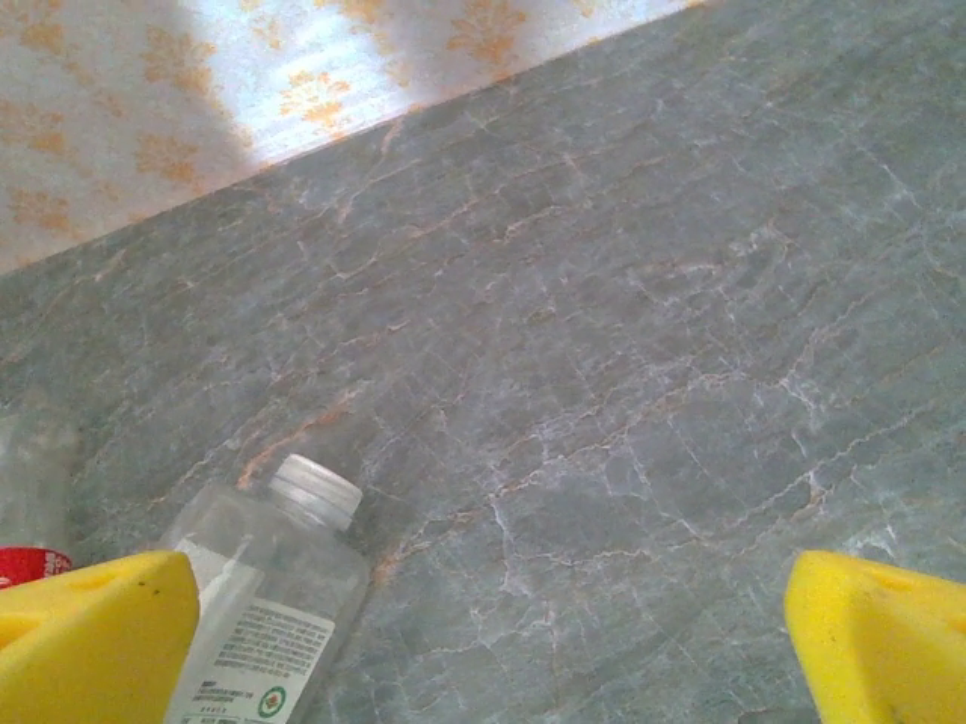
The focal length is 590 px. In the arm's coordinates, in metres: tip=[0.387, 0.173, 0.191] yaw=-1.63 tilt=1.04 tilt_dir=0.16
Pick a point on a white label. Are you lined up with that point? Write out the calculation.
White label: at (252, 685)
Going straight down, the gripper lands at: (649, 659)
Error right in the image ≈ -0.153 m
Error up in the image ≈ -0.008 m
Image right, in the arm's axes = (cos(yaw), sin(yaw)) = (cos(-1.63), sin(-1.63)) = (-0.059, -0.998)
Image up, in the arm's axes = (-sin(yaw), cos(yaw)) = (0.998, -0.059)
Move = error right × image right + error up × image up = -0.153 × (-0.059, -0.998) + (-0.008) × (0.998, -0.059) = (0.001, 0.153) m
Target = tip + move = (0.387, 0.173) + (0.001, 0.153) = (0.388, 0.326) m
Distance to move = √(0.001² + 0.153²) = 0.153 m
Lined up (within 0.02 m)? 0.153 ≥ 0.02, so no
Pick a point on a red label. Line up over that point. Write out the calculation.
Red label: at (49, 558)
Going straight down, the gripper lands at: (649, 659)
Error right in the image ≈ -0.316 m
Error up in the image ≈ 0.056 m
Image right, in the arm's axes = (cos(yaw), sin(yaw)) = (cos(-1.63), sin(-1.63)) = (-0.059, -0.998)
Image up, in the arm's axes = (-sin(yaw), cos(yaw)) = (0.998, -0.059)
Move = error right × image right + error up × image up = -0.316 × (-0.059, -0.998) + 0.056 × (0.998, -0.059) = (0.075, 0.312) m
Target = tip + move = (0.387, 0.173) + (0.075, 0.312) = (0.462, 0.485) m
Distance to move = √(0.075² + 0.312²) = 0.321 m
Lined up before the move (within 0.02 m)? 0.321 ≥ 0.02, so no
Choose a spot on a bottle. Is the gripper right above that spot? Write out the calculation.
Bottle: at (283, 587)
Going straight down, the gripper lands at: (649, 659)
Error right in the image ≈ -0.135 m
Error up in the image ≈ 0.026 m
Image right, in the arm's axes = (cos(yaw), sin(yaw)) = (cos(-1.63), sin(-1.63)) = (-0.059, -0.998)
Image up, in the arm's axes = (-sin(yaw), cos(yaw)) = (0.998, -0.059)
Move = error right × image right + error up × image up = -0.135 × (-0.059, -0.998) + 0.026 × (0.998, -0.059) = (0.034, 0.133) m
Target = tip + move = (0.387, 0.173) + (0.034, 0.133) = (0.421, 0.306) m
Distance to move = √(0.034² + 0.133²) = 0.137 m
Lined up (within 0.02 m)? 0.137 ≥ 0.02, so no
